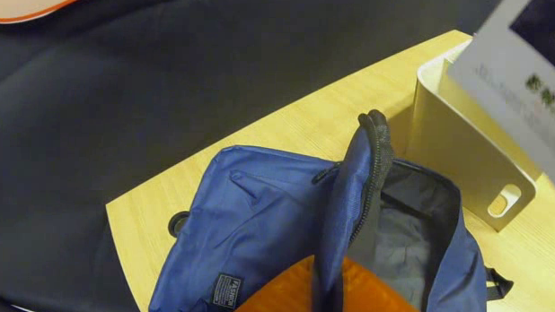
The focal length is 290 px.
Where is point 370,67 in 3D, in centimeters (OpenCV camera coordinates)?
(22.6, -24.9, 65.2)

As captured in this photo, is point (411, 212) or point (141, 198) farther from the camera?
point (141, 198)

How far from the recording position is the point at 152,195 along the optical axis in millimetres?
510

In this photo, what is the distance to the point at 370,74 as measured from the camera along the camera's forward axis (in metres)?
0.644

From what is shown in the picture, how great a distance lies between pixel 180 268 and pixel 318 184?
21.0 cm

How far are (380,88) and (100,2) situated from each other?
58.3 centimetres

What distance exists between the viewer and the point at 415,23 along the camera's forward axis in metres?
0.588

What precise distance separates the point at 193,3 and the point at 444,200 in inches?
17.46

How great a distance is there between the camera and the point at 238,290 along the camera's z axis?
27.8cm

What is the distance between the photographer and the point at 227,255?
0.309 meters

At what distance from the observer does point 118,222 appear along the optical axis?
1.576ft

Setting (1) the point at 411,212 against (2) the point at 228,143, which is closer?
(1) the point at 411,212

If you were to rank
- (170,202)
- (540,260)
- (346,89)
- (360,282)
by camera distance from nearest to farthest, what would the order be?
(360,282)
(540,260)
(170,202)
(346,89)

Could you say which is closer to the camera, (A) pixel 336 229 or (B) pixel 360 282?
(B) pixel 360 282

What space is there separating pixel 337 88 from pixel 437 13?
39.0cm

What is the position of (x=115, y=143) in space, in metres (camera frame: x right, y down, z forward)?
(-0.270, -0.019, 0.421)

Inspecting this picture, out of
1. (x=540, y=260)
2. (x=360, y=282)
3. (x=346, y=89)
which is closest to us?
(x=360, y=282)

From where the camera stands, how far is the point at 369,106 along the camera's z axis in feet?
1.898

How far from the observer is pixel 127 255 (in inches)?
17.25

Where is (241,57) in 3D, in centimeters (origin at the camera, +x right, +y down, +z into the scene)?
(-6.2, -17.6, 43.1)

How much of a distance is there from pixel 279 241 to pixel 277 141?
281 millimetres

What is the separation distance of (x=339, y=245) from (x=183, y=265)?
243 mm

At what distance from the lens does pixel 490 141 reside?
0.274 m
